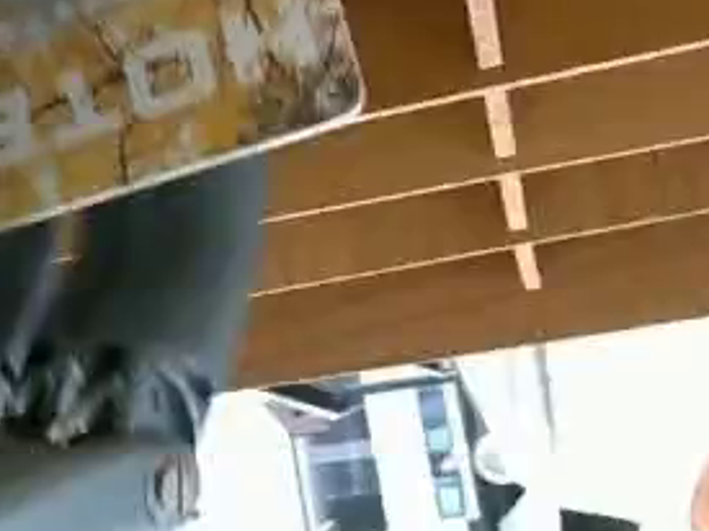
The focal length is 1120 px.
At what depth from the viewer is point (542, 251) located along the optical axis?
0.25 m

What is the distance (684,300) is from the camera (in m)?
0.25

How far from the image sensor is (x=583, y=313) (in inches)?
9.76

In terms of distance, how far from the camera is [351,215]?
0.23 metres

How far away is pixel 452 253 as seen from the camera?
8.88 inches
